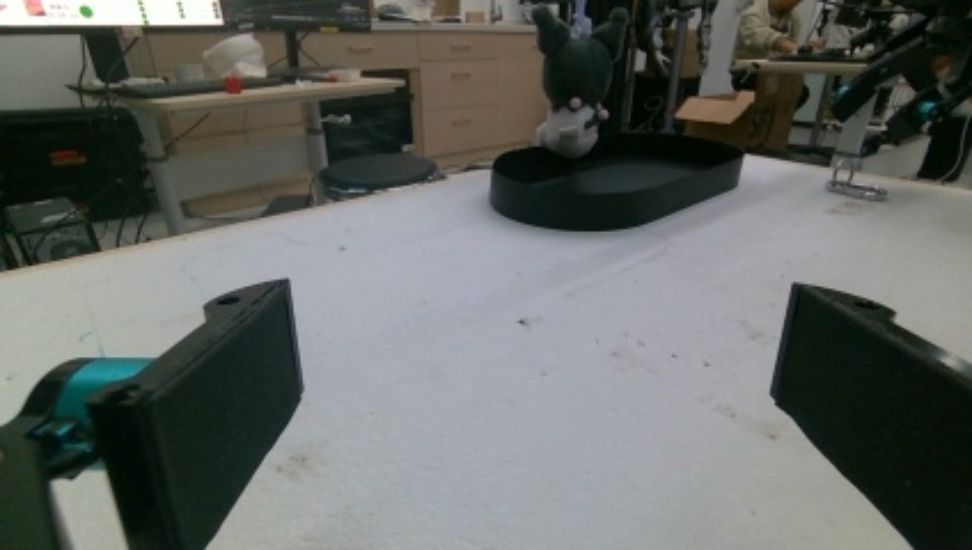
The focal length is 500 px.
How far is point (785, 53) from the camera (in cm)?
228.1
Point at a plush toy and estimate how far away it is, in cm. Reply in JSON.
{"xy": [578, 56], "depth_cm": 47.2}
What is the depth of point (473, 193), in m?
0.47
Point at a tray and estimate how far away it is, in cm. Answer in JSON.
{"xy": [663, 166], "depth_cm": 56.5}
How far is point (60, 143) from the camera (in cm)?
200.9
